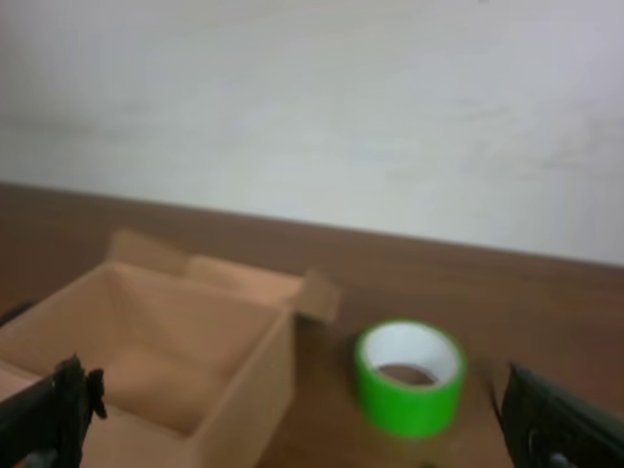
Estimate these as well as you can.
sideways and up-down fingertip shift to the green tape roll (centimeters; use signs: + is right and up): 8.9, -19.1
